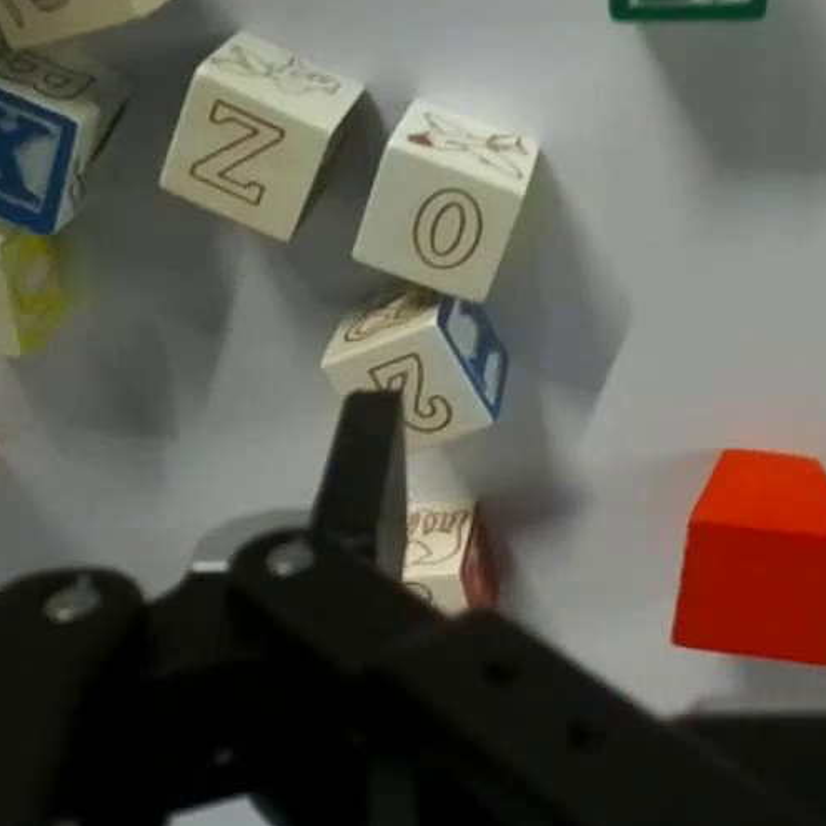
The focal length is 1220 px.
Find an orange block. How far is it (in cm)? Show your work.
Pixel: (768, 567)
Opposite edges: (760, 658), (791, 454)
Size in pixels = sqrt((791 - 760)^2 + (658 - 454)^2) = 206 px
Physical size ≈ 4.9 cm
Depth = focal length * physical size / size in pixels = 1220 * 4.9 / 206 = 29.0 cm
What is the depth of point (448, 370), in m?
0.274
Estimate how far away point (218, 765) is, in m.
0.115
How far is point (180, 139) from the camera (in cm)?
25.6
